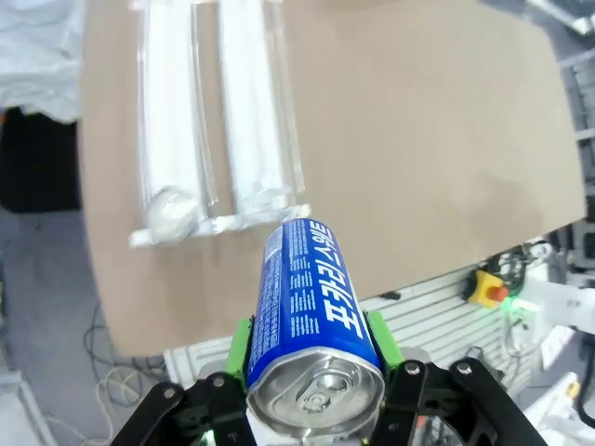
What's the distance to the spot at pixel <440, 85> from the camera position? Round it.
about 56 centimetres
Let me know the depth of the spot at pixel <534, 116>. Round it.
about 66 centimetres
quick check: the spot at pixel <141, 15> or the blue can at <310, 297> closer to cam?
the blue can at <310, 297>
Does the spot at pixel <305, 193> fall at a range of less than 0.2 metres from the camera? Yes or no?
no
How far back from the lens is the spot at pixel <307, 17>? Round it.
about 47 centimetres
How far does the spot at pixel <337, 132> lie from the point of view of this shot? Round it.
about 50 centimetres
